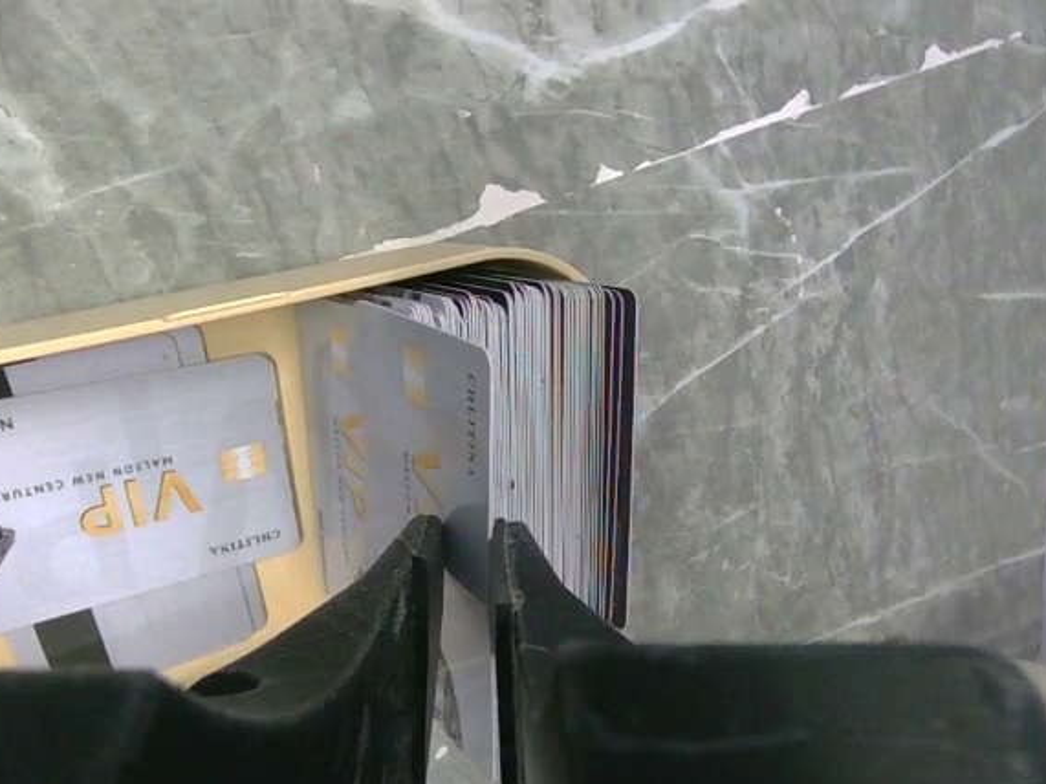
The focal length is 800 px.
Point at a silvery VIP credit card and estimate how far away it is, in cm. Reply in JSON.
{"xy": [88, 493], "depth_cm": 18.5}
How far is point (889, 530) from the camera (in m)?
0.365
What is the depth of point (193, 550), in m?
0.202
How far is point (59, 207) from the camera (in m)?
0.175
